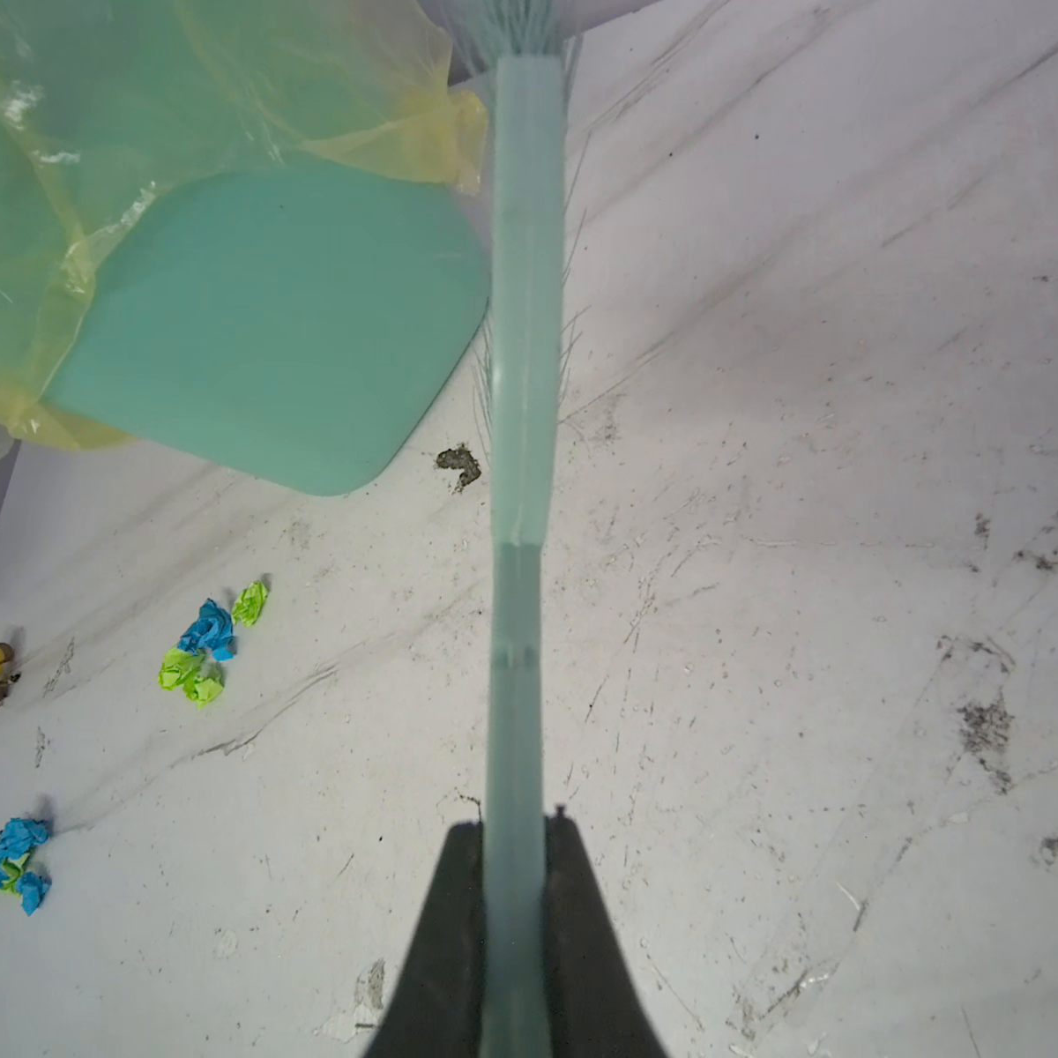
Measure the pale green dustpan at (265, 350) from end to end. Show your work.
Physical size ≈ 14.2 cm
Endpoints: (226, 465), (330, 164)
Size in the image = √((330 − 226)² + (465 − 164)²) = 318 px
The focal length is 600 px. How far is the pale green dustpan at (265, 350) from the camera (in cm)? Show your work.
Depth = focal length × physical size / size in the image = 600 × 14.2 / 318 = 26.8 cm
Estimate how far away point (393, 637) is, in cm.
32.9
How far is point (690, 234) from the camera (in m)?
0.31
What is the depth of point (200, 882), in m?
0.35
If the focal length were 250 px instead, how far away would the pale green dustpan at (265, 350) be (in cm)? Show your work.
Depth = focal length × physical size / size in the image = 250 × 14.2 / 318 = 11.2 cm
